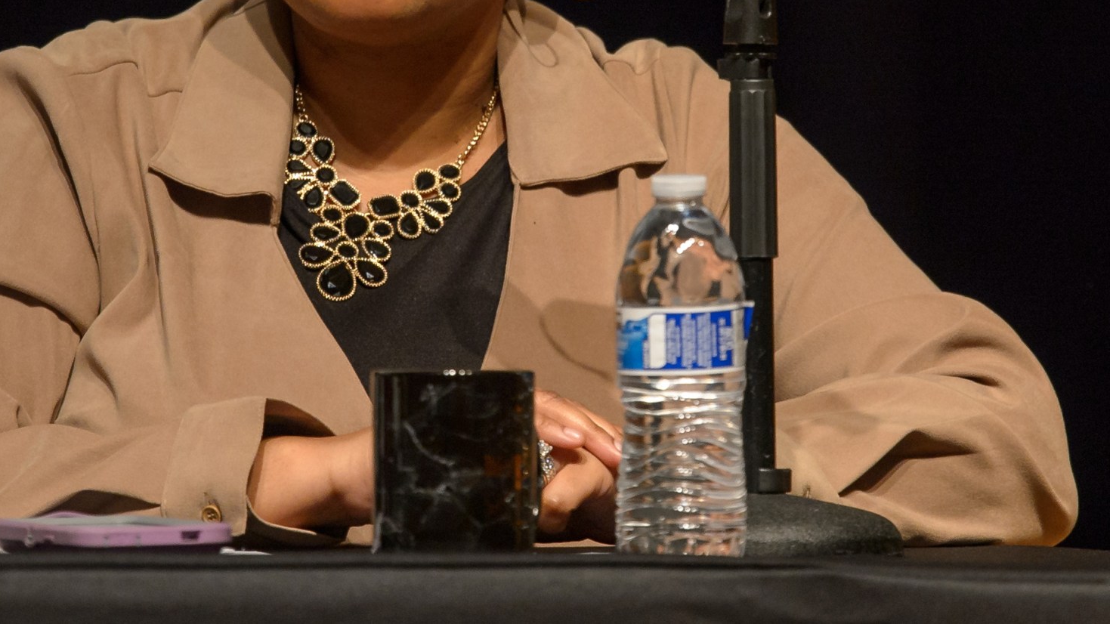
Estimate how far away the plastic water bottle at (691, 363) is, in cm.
773.8
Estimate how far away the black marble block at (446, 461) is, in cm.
766.4
